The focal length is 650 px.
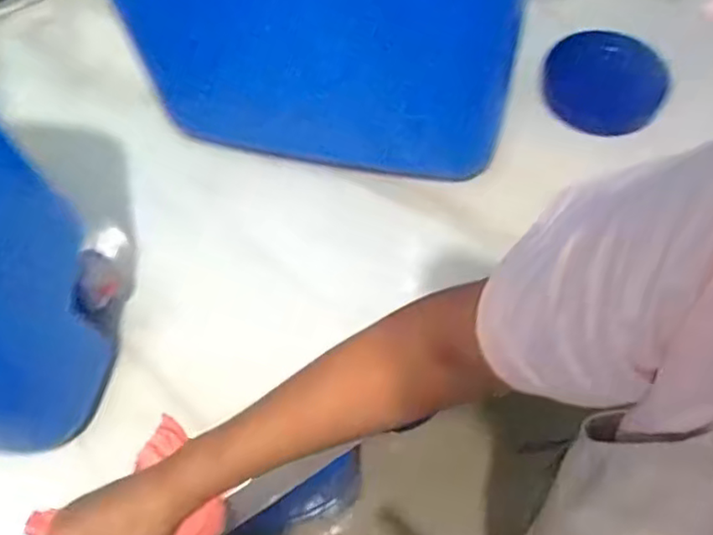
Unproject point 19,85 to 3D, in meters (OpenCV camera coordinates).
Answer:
(-0.344, -0.186, 0.678)

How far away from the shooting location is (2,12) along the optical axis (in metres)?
0.73

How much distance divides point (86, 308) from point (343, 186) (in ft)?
0.78

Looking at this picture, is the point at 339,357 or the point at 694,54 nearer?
the point at 339,357

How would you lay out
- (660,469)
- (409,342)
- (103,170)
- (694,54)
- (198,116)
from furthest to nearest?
(694,54) > (103,170) > (198,116) > (409,342) > (660,469)

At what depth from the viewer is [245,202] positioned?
0.61 metres

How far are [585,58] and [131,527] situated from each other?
21.96 inches

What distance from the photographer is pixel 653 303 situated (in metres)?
0.23

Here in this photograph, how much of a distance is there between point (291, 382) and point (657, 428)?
233mm

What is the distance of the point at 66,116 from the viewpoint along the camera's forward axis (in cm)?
66.2

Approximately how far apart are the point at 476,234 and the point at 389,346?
19.7cm

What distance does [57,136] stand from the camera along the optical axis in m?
0.66

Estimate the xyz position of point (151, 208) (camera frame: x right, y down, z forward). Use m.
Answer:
(-0.194, -0.056, 0.625)

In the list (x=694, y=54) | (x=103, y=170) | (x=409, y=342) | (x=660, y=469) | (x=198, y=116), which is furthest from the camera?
(x=694, y=54)

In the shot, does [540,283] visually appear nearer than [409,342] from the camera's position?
Yes

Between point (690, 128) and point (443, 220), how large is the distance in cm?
40.2

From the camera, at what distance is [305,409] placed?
41.8 cm

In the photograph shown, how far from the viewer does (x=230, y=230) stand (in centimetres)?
60.4

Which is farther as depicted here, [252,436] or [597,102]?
[597,102]

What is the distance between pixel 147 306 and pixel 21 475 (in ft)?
0.59

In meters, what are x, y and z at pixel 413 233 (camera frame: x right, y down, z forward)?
(0.050, -0.030, 0.573)

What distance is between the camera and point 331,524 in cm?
124.6

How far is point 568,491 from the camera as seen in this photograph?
1.317 feet
